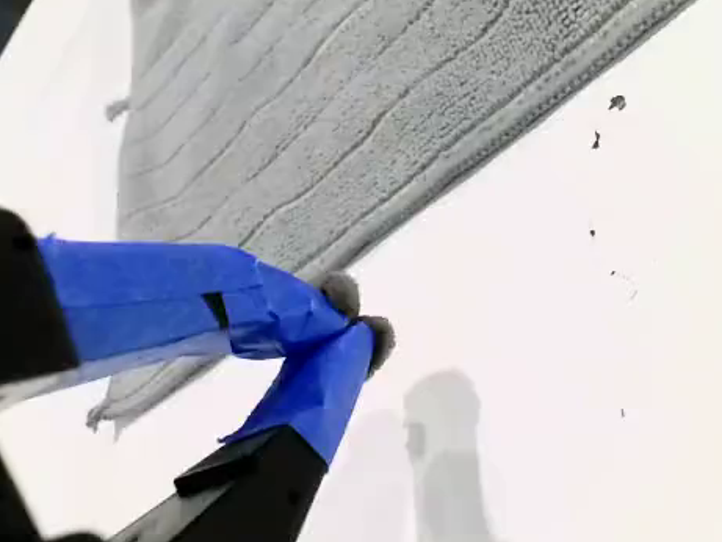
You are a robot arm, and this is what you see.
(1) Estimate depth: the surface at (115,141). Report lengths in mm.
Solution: 327 mm.
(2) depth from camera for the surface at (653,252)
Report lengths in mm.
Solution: 126 mm.
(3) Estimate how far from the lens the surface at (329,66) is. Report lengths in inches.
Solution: 8.5 in.
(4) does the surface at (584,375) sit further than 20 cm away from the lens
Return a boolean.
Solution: False
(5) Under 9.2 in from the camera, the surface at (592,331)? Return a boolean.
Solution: True
